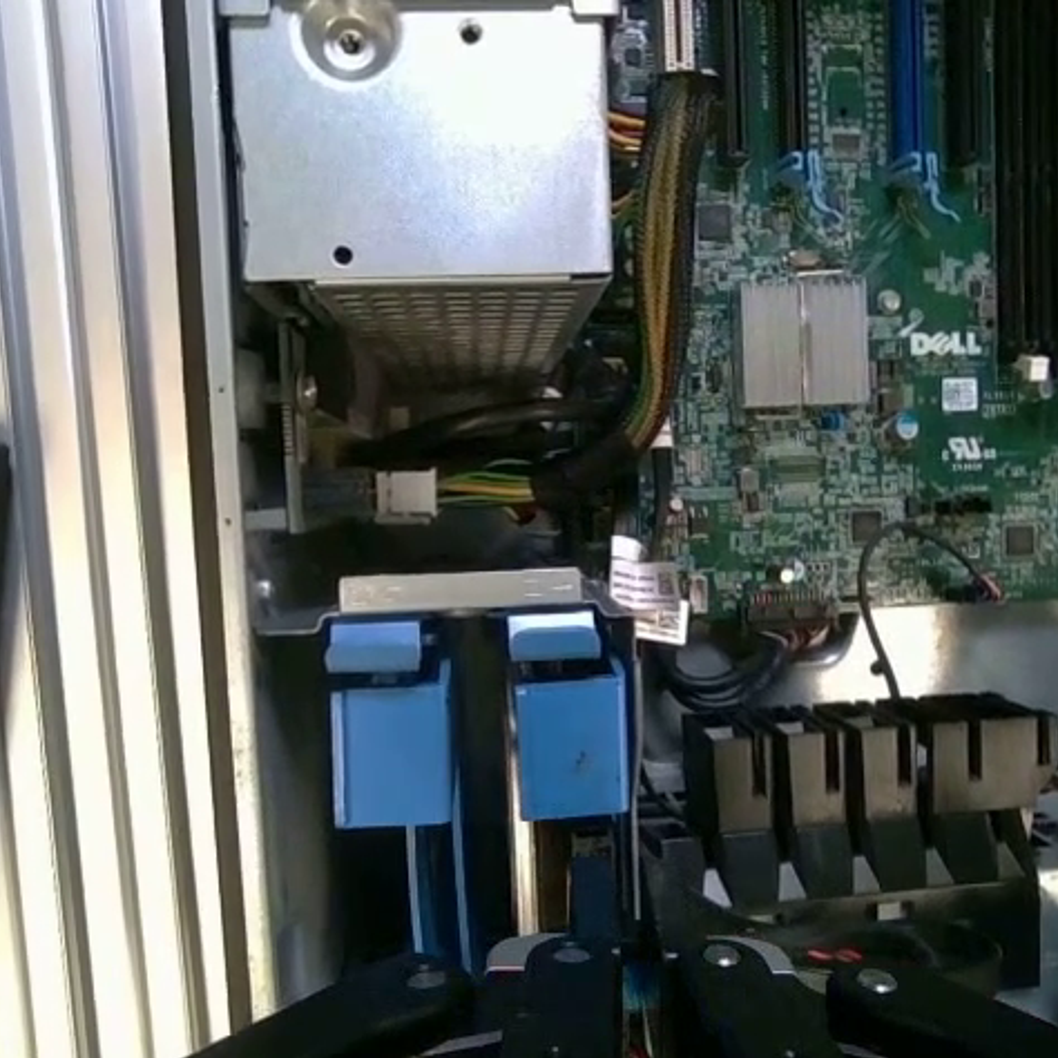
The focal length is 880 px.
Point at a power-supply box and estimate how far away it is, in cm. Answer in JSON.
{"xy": [425, 159], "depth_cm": 14.6}
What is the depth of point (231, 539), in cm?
14.2
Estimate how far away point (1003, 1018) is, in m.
0.089
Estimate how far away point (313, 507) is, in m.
0.173
